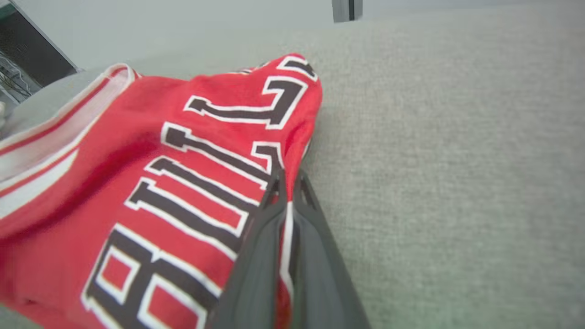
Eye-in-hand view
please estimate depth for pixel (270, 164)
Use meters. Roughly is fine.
0.11 m.
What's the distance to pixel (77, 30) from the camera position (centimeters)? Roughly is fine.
68 cm.
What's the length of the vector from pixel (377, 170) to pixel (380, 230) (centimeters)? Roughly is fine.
3 cm.
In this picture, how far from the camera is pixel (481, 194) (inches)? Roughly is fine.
4 in.
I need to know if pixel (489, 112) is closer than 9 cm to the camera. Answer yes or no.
No.
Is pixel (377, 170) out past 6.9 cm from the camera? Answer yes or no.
Yes.
